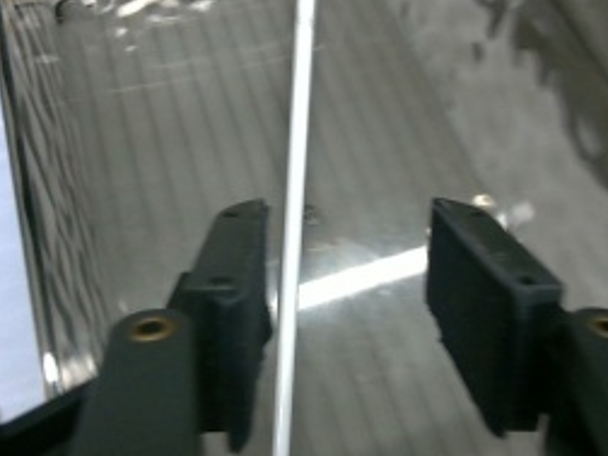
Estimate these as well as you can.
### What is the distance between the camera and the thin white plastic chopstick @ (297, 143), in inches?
8.1 in or so.

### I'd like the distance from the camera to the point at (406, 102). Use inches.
8.7 in.

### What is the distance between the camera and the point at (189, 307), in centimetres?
Roughly 7.4 cm.

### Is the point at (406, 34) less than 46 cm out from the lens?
Yep.

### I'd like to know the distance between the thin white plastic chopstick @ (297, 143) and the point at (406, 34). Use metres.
Just about 0.078 m.

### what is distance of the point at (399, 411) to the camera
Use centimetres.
Roughly 17.2 cm.

